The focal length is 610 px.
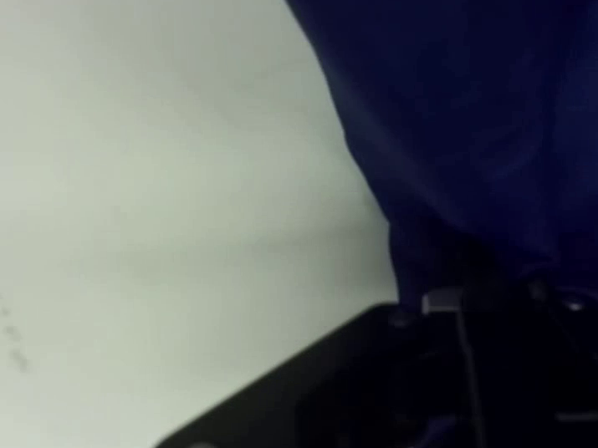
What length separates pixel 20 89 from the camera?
204 mm

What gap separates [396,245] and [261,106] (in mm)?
60

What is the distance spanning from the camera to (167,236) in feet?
0.65

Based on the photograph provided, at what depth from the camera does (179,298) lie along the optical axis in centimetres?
19.9

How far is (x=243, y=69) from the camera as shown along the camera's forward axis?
7.62 inches

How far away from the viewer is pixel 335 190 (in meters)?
0.19

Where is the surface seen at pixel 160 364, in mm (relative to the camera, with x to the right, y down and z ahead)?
(-43, 44, 201)

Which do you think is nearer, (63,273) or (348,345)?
(348,345)

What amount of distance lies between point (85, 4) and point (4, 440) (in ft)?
0.46

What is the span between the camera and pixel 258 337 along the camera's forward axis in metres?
0.20

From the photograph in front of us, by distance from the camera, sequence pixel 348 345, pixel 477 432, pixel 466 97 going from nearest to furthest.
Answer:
1. pixel 477 432
2. pixel 348 345
3. pixel 466 97

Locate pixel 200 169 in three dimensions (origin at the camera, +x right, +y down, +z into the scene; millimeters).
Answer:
(-30, -17, 197)

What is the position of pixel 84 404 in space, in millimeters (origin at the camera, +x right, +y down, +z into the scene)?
(-66, 56, 205)

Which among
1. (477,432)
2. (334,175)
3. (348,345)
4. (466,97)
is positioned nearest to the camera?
(477,432)

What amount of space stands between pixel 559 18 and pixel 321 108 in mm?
77

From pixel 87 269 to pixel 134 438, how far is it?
55 mm

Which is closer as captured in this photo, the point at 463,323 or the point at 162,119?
the point at 463,323

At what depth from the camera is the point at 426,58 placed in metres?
0.17

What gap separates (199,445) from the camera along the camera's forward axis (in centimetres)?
9.2

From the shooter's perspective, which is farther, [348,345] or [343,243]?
[343,243]

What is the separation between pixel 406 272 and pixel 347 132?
0.05m

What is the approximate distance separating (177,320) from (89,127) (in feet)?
0.22

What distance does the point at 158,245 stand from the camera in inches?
7.86
